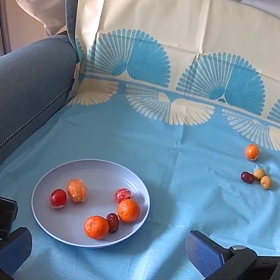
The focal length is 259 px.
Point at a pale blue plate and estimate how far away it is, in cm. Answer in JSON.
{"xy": [98, 175], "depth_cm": 49.1}
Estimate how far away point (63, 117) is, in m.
0.65
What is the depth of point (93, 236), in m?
0.38
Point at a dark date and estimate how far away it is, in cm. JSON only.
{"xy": [246, 177], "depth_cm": 49.0}
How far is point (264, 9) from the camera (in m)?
0.52
